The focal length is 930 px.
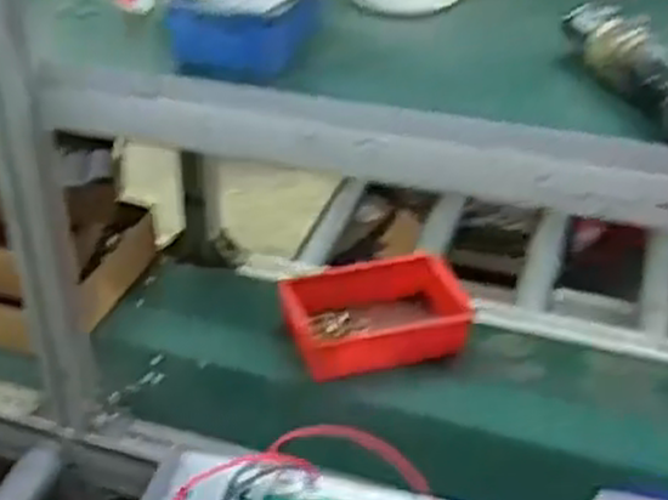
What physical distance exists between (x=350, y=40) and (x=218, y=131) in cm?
15.8

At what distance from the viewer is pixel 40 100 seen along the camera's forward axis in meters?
0.758

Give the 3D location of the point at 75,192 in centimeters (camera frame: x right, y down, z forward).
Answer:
(-29.7, -6.7, 105.1)

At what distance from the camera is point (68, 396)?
906mm

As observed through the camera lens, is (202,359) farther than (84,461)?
Yes

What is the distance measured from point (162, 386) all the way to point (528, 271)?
1.640ft

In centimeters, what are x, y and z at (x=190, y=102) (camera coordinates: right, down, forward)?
(-11.8, -11.9, 76.3)

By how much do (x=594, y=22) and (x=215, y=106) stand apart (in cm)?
29.4

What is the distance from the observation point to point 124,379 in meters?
1.015

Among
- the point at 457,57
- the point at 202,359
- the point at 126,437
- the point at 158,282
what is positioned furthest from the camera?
the point at 158,282

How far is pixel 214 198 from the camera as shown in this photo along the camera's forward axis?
3.766 feet

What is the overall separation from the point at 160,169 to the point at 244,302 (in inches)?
7.79

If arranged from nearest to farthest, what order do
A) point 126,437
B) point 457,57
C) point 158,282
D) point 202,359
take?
point 457,57 < point 126,437 < point 202,359 < point 158,282

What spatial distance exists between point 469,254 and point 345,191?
24.4cm

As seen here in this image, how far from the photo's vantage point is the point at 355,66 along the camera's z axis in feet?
2.710

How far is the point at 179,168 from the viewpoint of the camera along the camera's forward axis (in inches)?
45.74

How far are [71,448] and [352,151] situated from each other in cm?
46.8

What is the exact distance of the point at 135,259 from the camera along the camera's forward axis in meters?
1.145

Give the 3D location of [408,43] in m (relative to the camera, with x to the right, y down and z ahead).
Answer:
(0.062, -0.178, 0.844)

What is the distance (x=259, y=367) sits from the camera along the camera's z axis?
105.4 centimetres

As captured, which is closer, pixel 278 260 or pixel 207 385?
pixel 207 385

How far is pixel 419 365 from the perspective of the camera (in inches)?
42.98
